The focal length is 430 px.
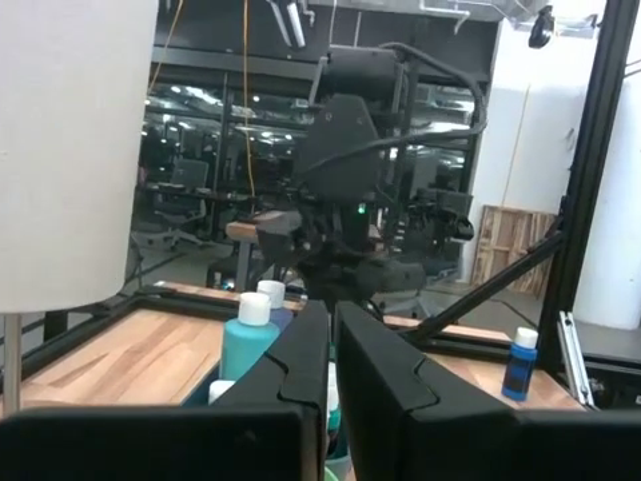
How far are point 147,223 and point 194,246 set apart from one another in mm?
516

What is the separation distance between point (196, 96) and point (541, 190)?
3132 millimetres

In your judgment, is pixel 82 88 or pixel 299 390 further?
pixel 82 88

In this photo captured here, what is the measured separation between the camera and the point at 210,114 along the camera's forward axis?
3.715m

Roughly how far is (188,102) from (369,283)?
3770mm

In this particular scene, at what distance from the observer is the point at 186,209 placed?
378.9 centimetres

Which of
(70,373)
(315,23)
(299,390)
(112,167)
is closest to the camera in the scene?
(299,390)

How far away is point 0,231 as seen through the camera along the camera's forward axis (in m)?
0.245

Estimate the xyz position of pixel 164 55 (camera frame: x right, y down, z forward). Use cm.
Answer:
(-134.7, -160.1, 368.1)

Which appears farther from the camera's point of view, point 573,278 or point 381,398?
point 573,278

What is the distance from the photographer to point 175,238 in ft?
12.299

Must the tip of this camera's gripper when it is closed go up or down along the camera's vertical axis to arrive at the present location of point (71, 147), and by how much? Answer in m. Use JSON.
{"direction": "up", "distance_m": 0.078}

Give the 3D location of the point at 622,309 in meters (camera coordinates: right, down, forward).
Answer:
(2.321, 0.530, 3.397)

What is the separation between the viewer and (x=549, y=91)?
3802 millimetres

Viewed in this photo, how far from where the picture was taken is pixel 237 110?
369.7 cm

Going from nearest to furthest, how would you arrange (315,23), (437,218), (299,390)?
(299,390) → (437,218) → (315,23)

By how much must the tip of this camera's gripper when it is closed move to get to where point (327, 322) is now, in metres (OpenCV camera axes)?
(-0.003, -0.003, -0.019)

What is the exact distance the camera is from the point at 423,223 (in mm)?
2280

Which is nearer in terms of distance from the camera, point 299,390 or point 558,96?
point 299,390

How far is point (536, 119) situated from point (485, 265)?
1340 mm

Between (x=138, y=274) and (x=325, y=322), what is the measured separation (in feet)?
11.095

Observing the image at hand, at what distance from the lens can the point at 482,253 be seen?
13.100 ft

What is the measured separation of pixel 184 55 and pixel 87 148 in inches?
152.49

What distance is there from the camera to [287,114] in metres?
3.676

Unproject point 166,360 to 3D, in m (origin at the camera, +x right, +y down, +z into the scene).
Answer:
(-0.216, 0.168, 0.594)

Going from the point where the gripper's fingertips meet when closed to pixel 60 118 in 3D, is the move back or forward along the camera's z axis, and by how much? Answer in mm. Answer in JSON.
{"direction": "forward", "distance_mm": 142}

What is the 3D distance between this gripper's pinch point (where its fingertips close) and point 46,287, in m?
0.238
